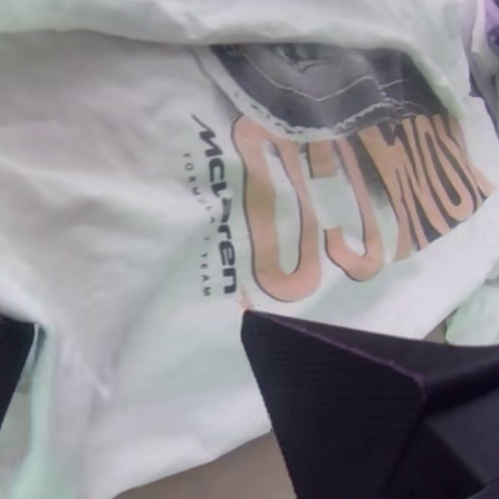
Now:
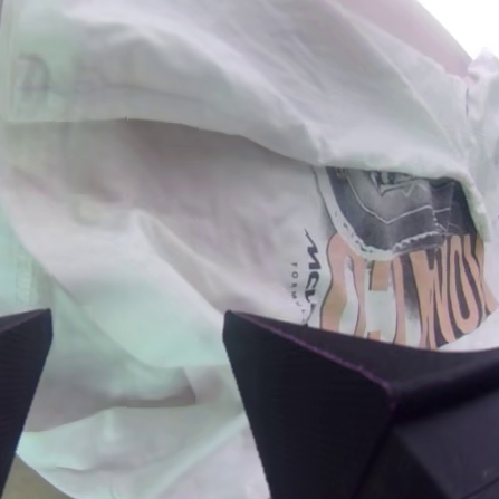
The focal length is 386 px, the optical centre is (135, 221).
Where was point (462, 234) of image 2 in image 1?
[430, 115]
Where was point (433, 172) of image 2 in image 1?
[364, 41]
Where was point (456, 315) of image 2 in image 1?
[443, 202]
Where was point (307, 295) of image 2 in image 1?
[215, 189]
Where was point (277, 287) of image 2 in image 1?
[168, 185]
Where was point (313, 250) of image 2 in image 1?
[208, 135]
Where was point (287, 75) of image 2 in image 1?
out of view
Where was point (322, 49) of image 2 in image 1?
out of view
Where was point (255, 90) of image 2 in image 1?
out of view
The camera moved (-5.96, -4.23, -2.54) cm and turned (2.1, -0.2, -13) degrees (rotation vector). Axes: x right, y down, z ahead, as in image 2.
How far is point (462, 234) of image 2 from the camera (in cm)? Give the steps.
Same point in image 1: (430, 115)
Lens distortion: too large to triangulate
Depth ~ 31.3 cm
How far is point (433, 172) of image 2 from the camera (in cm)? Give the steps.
Same point in image 1: (364, 41)
Lens distortion: too large to triangulate
Depth ~ 25.7 cm
